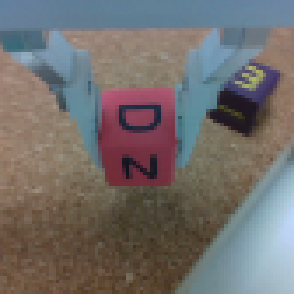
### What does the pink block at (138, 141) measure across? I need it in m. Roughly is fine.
0.03 m.

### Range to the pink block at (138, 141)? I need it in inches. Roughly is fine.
7 in.

